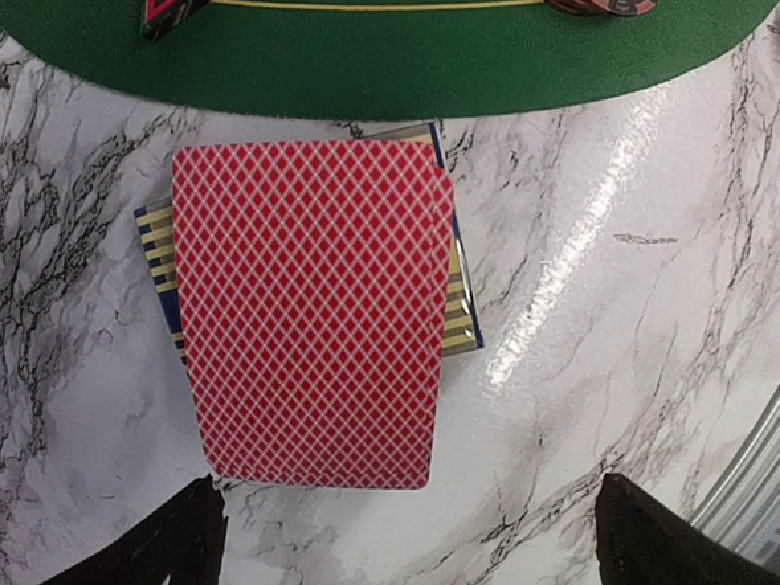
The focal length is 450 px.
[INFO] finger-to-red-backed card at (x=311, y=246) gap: 6.4 centimetres
